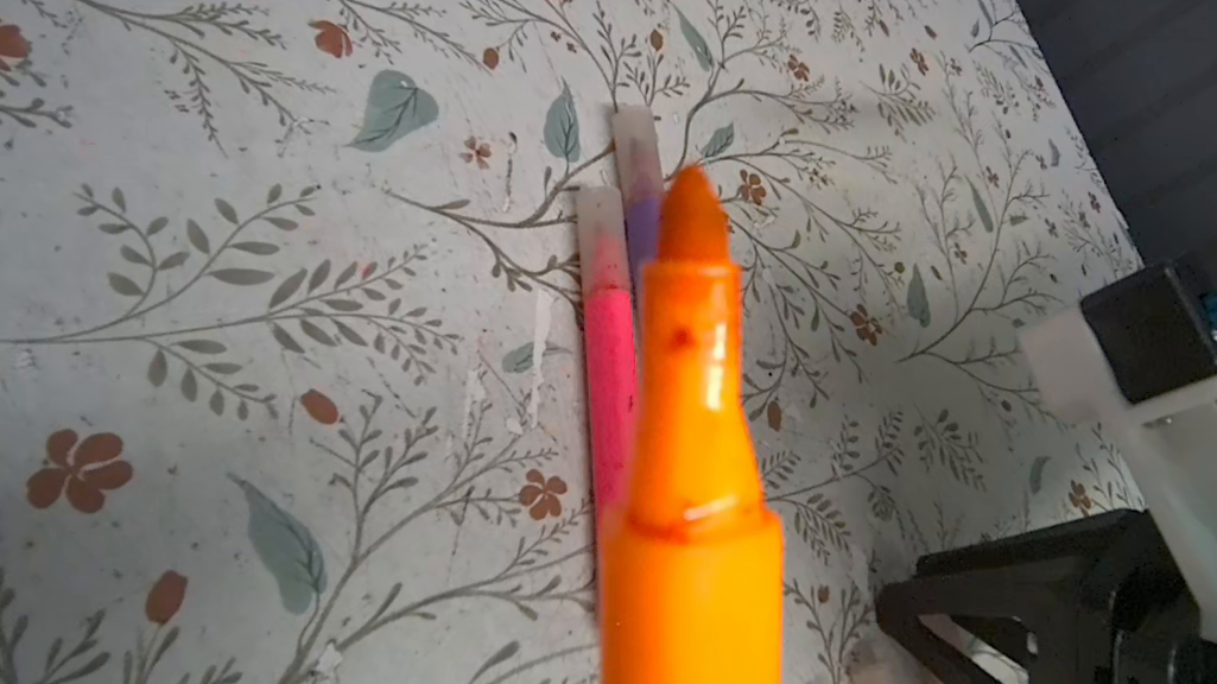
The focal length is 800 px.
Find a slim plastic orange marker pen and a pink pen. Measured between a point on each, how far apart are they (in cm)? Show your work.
Slim plastic orange marker pen: at (693, 561), depth ≈ 6.0 cm
Pink pen: at (607, 289), depth ≈ 24.7 cm
Difference across the image ≈ 3.7 cm
Depth difference = 24.7 - 6.0 = 18.7 cm
Distance = √(difference across the image² + depth difference²) = √(3.7² + 18.7²) = 19.1 cm
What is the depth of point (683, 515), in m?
0.06
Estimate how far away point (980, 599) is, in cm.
25.5
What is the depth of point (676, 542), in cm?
6.0
